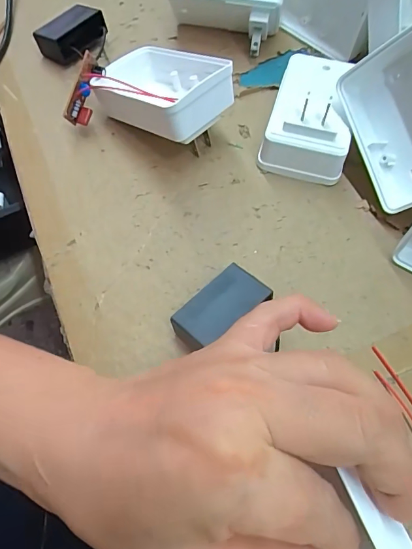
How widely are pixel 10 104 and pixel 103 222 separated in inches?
5.07

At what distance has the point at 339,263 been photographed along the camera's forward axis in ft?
0.79

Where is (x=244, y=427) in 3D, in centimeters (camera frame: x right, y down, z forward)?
(1.1, 4.5, 11.7)

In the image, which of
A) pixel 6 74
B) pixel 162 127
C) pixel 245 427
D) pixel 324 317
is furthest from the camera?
pixel 6 74

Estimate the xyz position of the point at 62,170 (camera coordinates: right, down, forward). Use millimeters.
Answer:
(-97, -70, 271)

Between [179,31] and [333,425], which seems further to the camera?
[179,31]

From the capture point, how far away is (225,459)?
0.355 ft

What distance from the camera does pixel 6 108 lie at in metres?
0.29

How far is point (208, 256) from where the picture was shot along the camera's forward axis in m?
0.24

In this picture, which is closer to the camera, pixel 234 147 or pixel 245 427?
pixel 245 427

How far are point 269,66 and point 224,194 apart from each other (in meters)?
0.13

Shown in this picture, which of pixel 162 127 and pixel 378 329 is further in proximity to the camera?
pixel 162 127

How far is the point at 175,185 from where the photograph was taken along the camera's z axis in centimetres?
26.7

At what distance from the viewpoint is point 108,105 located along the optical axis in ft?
0.90

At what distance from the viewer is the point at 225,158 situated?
10.93 inches

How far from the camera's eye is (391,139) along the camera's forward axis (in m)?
0.26

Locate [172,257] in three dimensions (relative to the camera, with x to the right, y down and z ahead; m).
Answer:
(-0.020, -0.010, 0.242)

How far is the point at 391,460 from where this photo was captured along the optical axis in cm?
12.3

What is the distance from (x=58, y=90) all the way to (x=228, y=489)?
0.992ft

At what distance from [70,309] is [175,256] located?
6.8cm

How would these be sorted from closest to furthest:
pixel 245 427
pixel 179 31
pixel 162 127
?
pixel 245 427 < pixel 162 127 < pixel 179 31

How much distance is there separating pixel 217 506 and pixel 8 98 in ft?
1.01

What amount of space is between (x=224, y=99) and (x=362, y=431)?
20.6 centimetres
